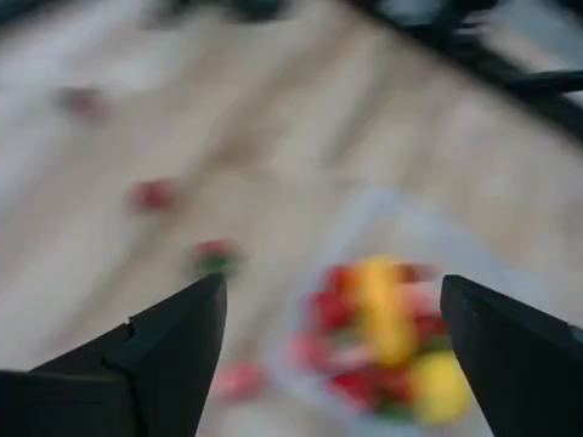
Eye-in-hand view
### what depth is the surface at (443, 254) at
Give it in mm. Roughly is fine. Use a full sentence.
The range from the camera to the surface at (443, 254) is 386 millimeters.

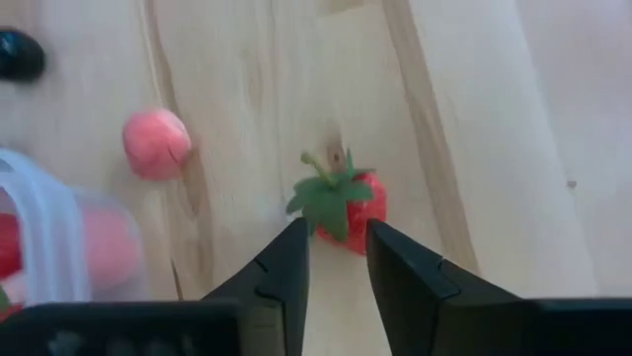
### what depth is the surface at (338, 45) at
Give it in mm. Roughly is fine. Use a full sentence.
The range from the camera to the surface at (338, 45) is 147 millimeters.

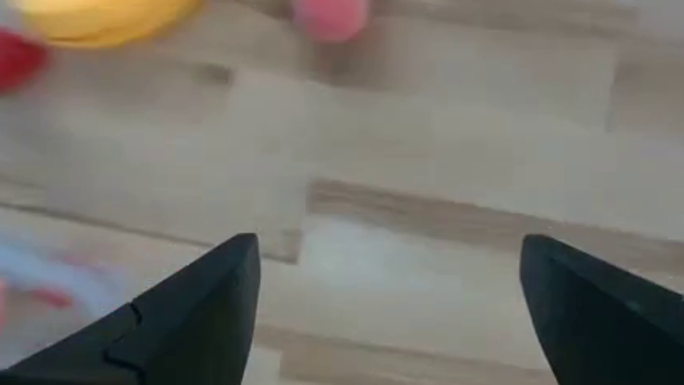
### what depth is the surface at (199, 42) at
Give it in mm. Roughly is fine. Use a full sentence.
The range from the camera to the surface at (199, 42) is 248 millimeters.

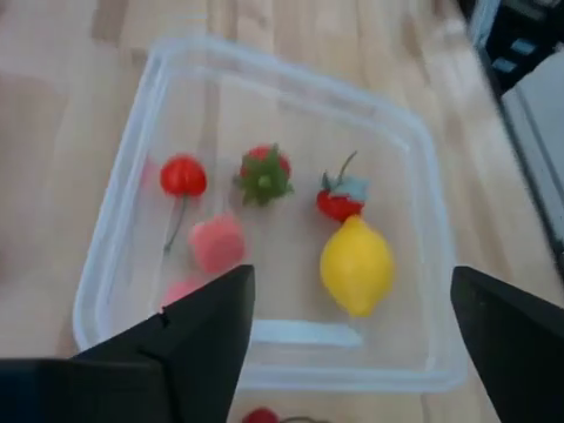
### what depth is the surface at (334, 394) at
Give it in mm. Roughly is fine. Use a full sentence.
The range from the camera to the surface at (334, 394) is 212 millimeters.

